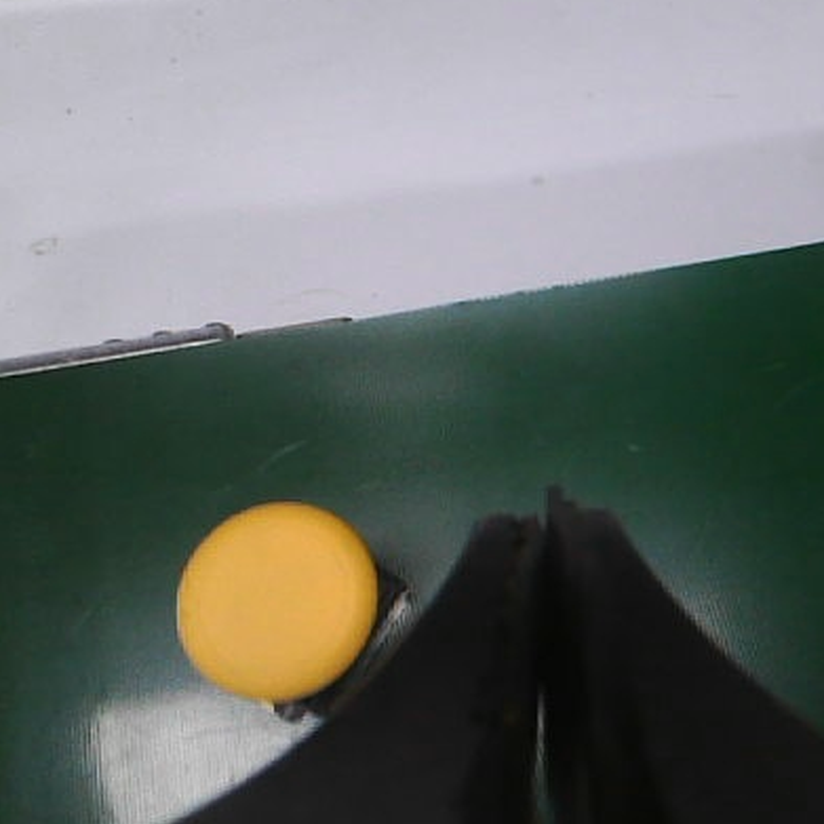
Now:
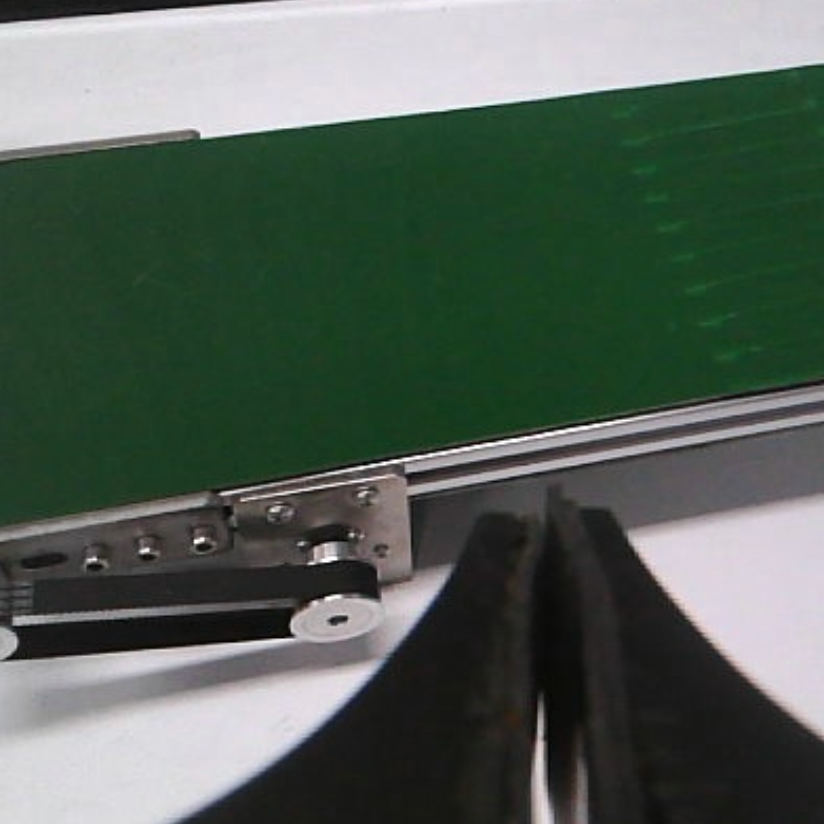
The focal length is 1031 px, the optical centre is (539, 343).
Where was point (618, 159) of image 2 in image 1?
[768, 372]
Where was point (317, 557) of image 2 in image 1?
out of view
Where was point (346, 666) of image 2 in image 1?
out of view
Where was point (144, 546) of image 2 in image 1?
out of view
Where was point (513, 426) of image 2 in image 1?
hidden
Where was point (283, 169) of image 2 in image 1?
[342, 387]
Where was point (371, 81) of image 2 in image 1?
[427, 97]
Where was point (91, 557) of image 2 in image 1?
out of view
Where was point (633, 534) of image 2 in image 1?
hidden
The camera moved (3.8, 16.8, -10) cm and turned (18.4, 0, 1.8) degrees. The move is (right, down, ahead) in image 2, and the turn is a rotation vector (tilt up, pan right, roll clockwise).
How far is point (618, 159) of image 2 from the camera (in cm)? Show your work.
Same point in image 1: (768, 372)
Lens distortion: small
With the camera's turn undone = (768, 372) rotated by (-18.4, 0, -1.8) degrees = (789, 710)
Disparity in y = 710 - 159 = 551 px
Pixels from centre = 710 - 343 = 367 px
Depth = (focal length * move down - pixels from centre * move ahead) / disparity = (1031 * 16.8 - 367 * (-10)) / 551 = (17320.8 - (-3670)) / 551 = 20990.8 / 551 = 38.1 cm
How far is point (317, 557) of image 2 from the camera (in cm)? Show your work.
Same point in image 1: out of view, so can't triangulate
Depth by eye ≈ 30.9 cm
